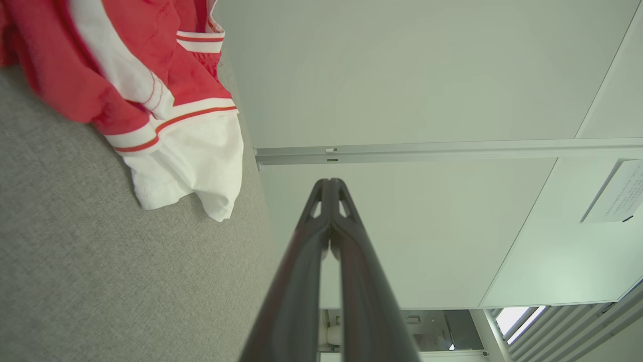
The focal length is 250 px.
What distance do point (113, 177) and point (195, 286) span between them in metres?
0.126

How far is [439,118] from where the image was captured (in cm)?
64.4

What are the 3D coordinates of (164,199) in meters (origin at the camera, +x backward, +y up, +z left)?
(-0.172, -0.019, 0.113)

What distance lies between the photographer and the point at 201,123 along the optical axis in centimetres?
20.6

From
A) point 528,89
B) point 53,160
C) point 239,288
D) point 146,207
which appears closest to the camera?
point 53,160

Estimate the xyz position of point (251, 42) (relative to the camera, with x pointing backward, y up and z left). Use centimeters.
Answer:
(-57.8, 31.4, 17.0)

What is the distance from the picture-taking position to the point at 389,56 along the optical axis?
1.882ft

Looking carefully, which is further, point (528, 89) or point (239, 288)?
point (528, 89)

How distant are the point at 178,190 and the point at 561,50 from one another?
794 millimetres

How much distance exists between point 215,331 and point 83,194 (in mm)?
197

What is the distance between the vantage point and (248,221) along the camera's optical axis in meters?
0.363

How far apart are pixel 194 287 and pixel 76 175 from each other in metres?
0.142

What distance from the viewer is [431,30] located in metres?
0.536

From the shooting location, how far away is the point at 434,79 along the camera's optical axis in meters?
0.592

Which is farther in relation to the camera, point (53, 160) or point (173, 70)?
point (173, 70)

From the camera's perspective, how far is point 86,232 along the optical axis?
0.125 meters

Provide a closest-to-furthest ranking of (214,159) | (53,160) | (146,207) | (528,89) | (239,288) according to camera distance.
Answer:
(53,160), (146,207), (214,159), (239,288), (528,89)

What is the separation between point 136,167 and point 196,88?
8.7 centimetres

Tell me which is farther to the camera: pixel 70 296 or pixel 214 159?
pixel 214 159

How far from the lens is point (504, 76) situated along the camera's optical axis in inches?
22.47

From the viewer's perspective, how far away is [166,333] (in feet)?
0.587

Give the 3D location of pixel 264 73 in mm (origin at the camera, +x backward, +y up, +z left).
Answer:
(-620, 256, 148)

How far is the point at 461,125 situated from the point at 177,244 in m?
0.697
